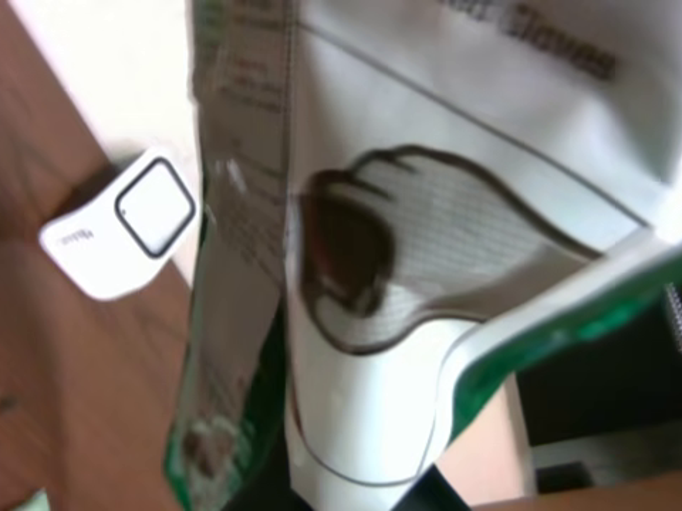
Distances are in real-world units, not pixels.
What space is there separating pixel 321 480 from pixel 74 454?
1.274 feet

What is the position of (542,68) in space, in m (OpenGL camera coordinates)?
(0.022, 0.020, -0.050)

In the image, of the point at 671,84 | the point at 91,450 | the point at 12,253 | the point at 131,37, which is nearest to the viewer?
the point at 671,84

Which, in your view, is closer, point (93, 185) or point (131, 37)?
point (131, 37)

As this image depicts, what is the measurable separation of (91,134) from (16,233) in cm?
16.3

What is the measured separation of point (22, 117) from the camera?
15.75 inches

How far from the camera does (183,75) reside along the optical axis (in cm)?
45.4

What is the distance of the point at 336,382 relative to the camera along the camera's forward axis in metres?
0.07

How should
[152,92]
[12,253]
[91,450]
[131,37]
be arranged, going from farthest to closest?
[152,92] > [131,37] > [91,450] > [12,253]

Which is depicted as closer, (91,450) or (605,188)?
(605,188)

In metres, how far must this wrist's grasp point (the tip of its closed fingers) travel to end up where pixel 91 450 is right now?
0.38

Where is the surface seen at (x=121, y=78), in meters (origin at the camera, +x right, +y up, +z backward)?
(-0.219, 0.177, -0.455)

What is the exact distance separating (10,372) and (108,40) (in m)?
0.31

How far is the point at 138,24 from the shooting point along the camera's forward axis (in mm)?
429

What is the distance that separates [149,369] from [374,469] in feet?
1.55

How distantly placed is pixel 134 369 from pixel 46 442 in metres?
0.12

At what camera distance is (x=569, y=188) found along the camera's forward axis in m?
0.05

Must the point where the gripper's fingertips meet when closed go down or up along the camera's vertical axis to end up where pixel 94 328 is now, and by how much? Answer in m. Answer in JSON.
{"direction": "down", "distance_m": 0.033}

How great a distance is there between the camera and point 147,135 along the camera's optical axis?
487 mm

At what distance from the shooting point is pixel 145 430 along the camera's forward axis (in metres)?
0.45

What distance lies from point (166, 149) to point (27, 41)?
0.15m

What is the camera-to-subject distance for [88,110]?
0.47 meters

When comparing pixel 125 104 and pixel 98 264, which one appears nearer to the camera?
pixel 98 264

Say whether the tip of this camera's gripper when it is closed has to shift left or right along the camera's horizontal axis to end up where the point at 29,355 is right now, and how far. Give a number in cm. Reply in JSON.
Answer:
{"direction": "left", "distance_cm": 23.7}

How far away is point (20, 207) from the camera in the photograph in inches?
14.74

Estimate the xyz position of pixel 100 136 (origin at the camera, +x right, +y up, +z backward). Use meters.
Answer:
(-0.257, 0.127, -0.487)

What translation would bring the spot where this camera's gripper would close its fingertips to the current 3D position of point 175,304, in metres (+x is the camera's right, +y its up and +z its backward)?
(-0.201, -0.025, -0.466)
